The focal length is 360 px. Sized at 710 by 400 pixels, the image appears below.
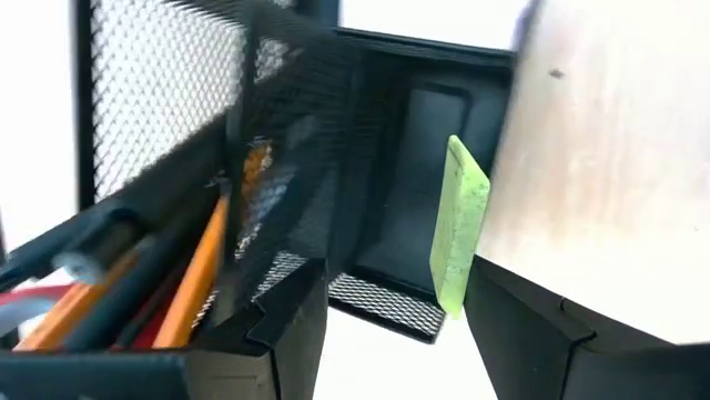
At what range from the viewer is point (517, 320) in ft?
0.24

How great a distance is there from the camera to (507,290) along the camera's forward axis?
7.8 centimetres

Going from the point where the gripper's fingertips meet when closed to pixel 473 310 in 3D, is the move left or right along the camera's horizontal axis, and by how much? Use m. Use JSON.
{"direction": "right", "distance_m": 0.020}

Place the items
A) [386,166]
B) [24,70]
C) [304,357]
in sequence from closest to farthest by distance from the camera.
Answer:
[304,357] < [386,166] < [24,70]

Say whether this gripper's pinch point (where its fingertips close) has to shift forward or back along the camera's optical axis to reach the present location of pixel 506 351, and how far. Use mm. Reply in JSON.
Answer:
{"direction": "back", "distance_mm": 30}

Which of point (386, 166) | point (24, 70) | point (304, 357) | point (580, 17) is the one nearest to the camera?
point (304, 357)

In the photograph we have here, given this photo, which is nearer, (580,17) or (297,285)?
(297,285)

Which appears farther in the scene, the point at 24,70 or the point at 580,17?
the point at 24,70

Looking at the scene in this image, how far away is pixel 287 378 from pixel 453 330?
124 millimetres

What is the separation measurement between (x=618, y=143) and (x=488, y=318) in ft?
0.31

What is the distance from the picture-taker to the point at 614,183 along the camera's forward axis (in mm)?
135

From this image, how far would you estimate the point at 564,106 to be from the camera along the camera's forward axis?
137 millimetres

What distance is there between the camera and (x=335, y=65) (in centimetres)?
11.8

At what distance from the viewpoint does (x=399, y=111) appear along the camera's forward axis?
15.9 centimetres

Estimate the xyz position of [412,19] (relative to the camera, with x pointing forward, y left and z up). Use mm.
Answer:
(152, -23, 78)

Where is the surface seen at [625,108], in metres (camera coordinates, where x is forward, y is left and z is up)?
(0.130, -0.098, 0.035)

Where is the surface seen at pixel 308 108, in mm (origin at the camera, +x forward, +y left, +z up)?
(108, 15, 29)

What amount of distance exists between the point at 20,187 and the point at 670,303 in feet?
1.40

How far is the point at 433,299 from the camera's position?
0.17 meters

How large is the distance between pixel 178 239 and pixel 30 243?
35 mm

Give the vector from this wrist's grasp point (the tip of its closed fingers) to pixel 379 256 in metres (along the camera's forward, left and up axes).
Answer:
(0.068, -0.001, -0.007)

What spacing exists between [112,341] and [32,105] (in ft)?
0.90

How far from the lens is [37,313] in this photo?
9.5 centimetres

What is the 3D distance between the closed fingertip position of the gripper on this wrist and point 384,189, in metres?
0.07

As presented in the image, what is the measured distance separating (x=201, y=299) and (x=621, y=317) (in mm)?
156

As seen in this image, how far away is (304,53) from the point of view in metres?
0.10
